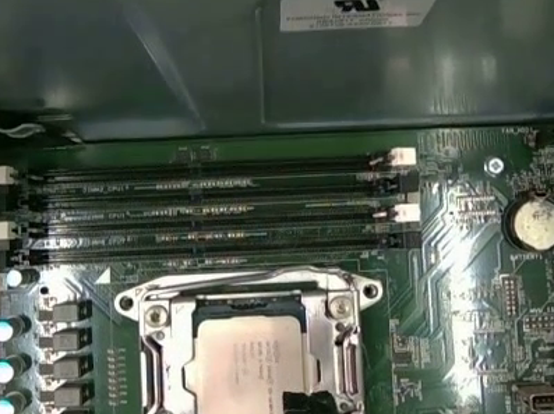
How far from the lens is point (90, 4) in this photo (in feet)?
0.330

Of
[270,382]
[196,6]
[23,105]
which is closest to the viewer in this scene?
[196,6]

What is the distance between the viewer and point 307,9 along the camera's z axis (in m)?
0.107

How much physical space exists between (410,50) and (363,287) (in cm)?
10.6

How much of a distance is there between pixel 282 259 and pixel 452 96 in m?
0.086

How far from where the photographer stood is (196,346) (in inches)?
8.12

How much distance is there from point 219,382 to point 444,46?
0.461 feet

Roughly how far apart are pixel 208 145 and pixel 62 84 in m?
0.075

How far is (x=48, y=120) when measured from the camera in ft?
0.640

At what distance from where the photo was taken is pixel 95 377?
21.1cm

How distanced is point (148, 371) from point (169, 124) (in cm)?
9.2

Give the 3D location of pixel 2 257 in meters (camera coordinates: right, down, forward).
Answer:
(-0.098, 0.018, 0.195)

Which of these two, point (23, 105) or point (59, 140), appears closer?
point (23, 105)

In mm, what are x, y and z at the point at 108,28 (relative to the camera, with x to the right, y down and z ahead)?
(-35, -37, 113)

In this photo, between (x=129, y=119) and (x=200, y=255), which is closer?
(x=129, y=119)

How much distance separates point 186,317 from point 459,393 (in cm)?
10.9

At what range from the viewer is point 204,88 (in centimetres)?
15.8

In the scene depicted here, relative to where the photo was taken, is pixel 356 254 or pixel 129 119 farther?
pixel 356 254

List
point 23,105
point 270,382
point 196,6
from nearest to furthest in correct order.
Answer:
point 196,6
point 23,105
point 270,382

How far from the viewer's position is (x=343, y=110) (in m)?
0.194

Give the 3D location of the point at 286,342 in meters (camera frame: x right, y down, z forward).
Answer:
(0.004, 0.050, 0.205)

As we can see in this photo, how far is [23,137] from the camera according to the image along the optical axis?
204 millimetres

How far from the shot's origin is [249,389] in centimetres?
20.4
